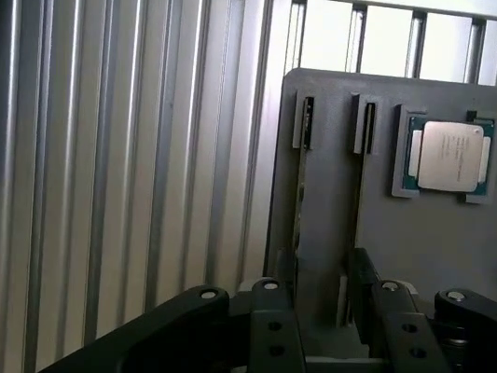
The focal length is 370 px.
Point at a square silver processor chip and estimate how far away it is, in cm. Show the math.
Position in the image: (451, 145)
Opposite edges: (446, 190), (454, 122)
Apparent size = √((454 - 446)² + (190 - 122)²) = 68 px
Real size ≈ 4.2 cm
Distance = focal length × real size / apparent size = 370 × 4.2 / 68 = 22.9 cm
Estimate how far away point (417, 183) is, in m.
0.23
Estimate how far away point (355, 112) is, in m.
0.22
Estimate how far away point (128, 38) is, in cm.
24.1
